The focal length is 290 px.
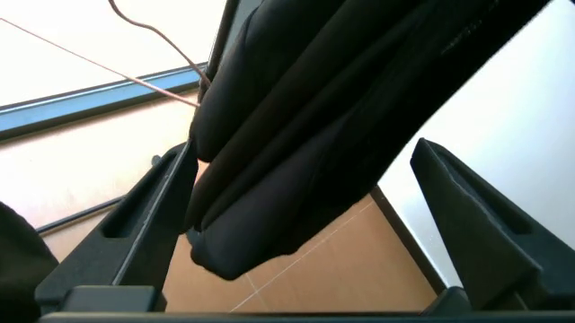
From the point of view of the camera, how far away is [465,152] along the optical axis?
1.135 m
